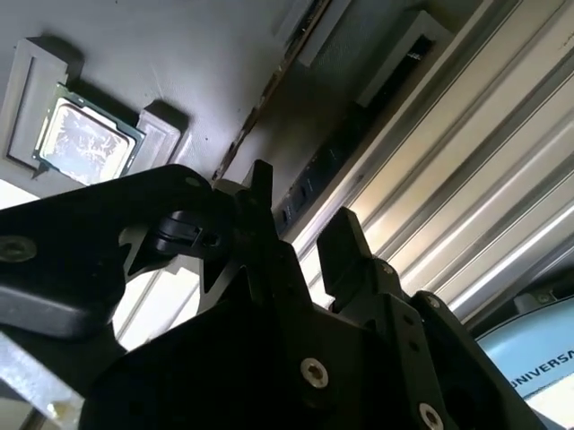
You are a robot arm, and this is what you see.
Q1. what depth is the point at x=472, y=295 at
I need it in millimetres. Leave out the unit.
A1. 210

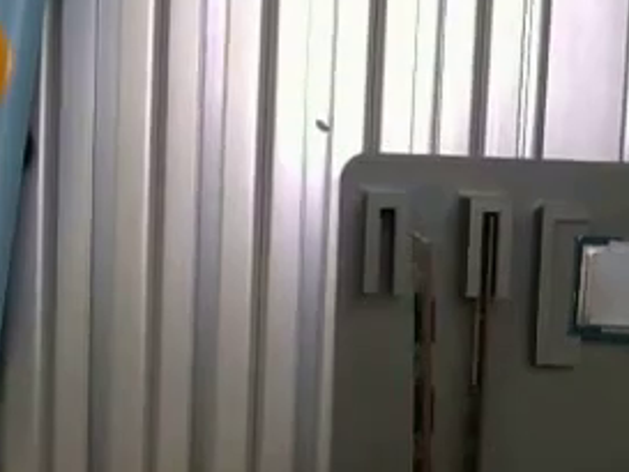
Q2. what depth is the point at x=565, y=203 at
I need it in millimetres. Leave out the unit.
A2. 328

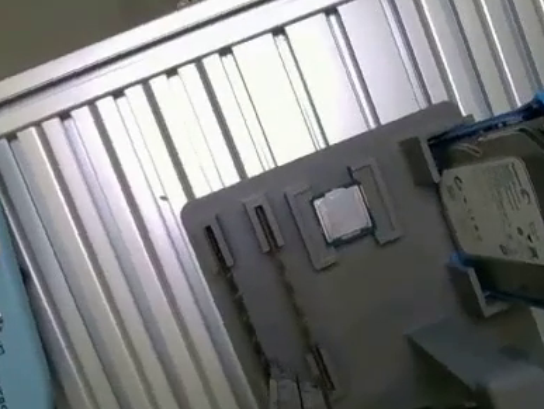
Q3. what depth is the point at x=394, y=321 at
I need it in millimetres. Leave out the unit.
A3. 390

